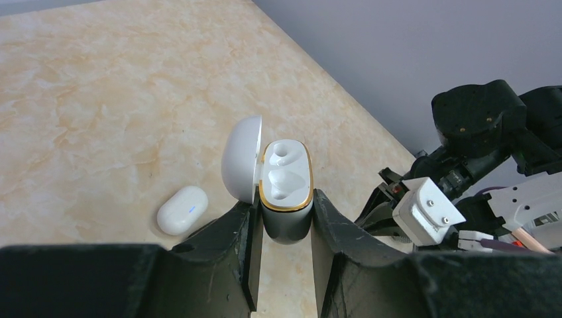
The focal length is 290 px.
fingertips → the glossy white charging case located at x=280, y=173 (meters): 0.031
